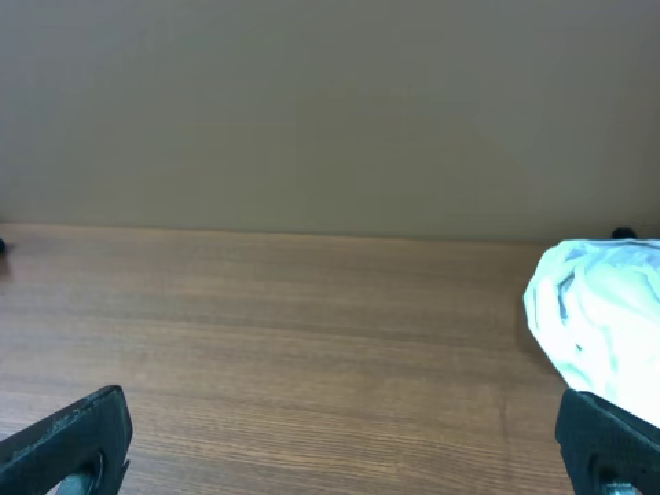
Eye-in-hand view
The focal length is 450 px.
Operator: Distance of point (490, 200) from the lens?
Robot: 58.4 centimeters.
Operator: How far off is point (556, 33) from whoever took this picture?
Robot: 47.8 centimeters.
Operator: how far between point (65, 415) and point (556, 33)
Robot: 56.5 centimeters.
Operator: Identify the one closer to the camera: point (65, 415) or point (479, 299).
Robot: Point (65, 415).
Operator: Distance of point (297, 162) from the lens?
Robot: 60.5 centimeters.
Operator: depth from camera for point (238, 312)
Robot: 47.4 centimeters.
